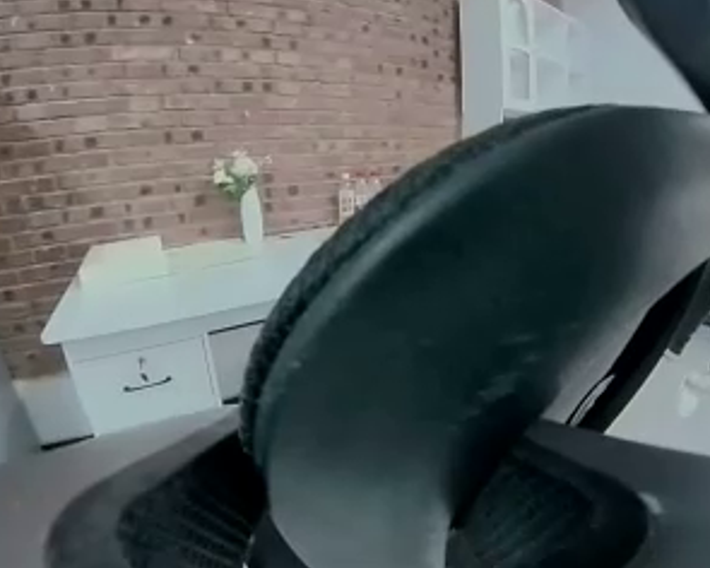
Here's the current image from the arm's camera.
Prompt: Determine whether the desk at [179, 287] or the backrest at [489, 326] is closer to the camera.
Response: the backrest

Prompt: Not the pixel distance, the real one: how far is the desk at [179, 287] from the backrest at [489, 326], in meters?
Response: around 0.972 m

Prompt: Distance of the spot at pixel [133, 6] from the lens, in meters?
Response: around 0.914 m

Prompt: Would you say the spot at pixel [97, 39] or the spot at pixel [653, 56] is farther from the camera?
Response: the spot at pixel [653, 56]

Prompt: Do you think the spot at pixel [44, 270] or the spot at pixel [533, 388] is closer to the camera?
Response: the spot at pixel [533, 388]

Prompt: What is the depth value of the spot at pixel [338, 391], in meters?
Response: around 0.065 m

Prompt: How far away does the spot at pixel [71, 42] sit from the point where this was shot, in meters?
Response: around 0.855 m

